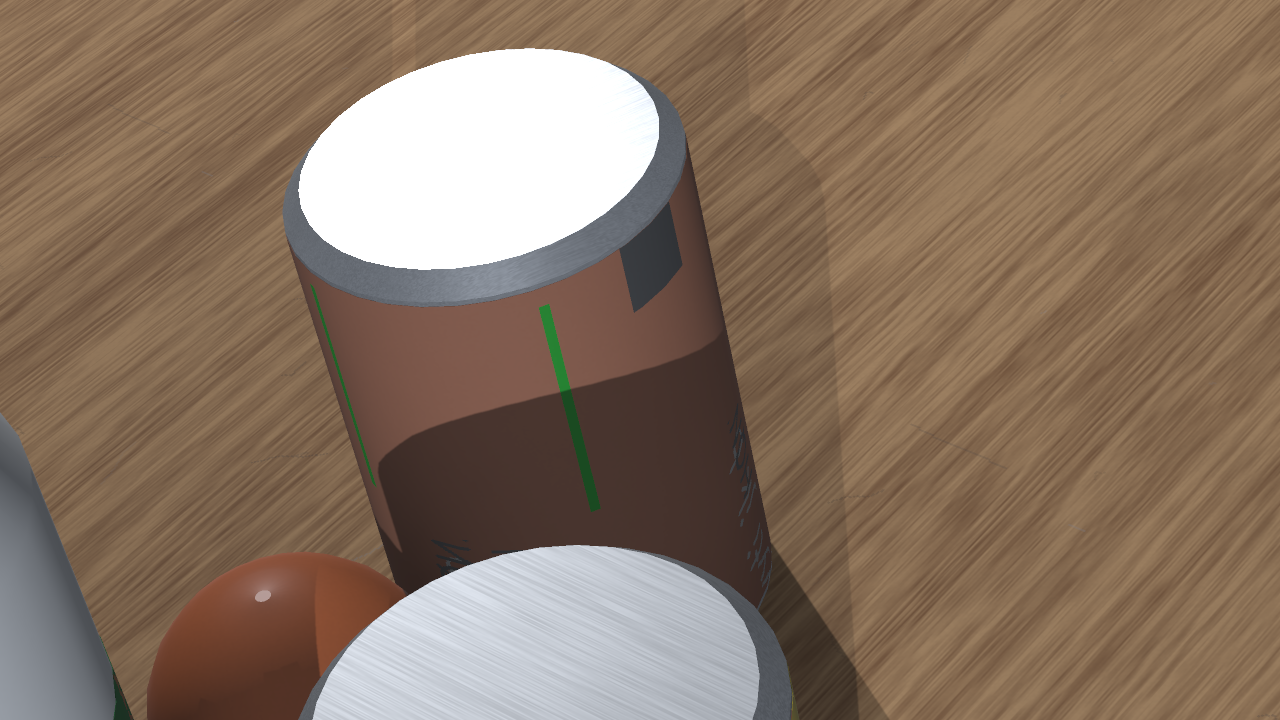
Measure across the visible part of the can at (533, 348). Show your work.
Actual size ≈ 7.2 cm
Endpoints: (334, 390), (721, 309)
Size in the image = √((721 − 334)² + (390 − 309)²) = 395 px
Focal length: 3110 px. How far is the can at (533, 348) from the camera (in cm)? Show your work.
Distance from the camera = focal length × actual size ÷ size in the image = 3110 × 7.2 ÷ 395 = 56.7 cm
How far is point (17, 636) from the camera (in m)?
0.374
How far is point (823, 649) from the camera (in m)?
0.602
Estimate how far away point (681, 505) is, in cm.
57.4
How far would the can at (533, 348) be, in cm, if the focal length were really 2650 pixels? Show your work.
Distance from the camera = focal length × actual size ÷ size in the image = 2650 × 7.2 ÷ 395 = 48.3 cm
